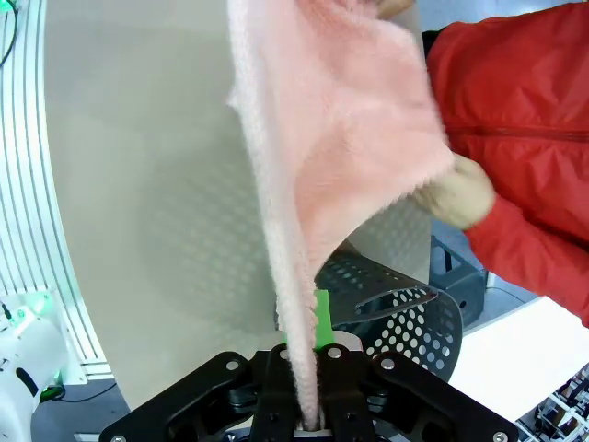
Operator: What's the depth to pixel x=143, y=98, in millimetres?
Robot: roughly 397 millimetres
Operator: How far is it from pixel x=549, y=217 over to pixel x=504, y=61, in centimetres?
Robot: roughly 21.9 centimetres
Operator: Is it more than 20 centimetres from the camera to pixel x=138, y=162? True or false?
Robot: true
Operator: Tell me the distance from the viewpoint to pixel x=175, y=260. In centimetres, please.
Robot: roughly 46.4 centimetres
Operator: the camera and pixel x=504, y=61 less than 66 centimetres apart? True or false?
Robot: true
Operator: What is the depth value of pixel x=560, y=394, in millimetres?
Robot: roughly 2441 millimetres
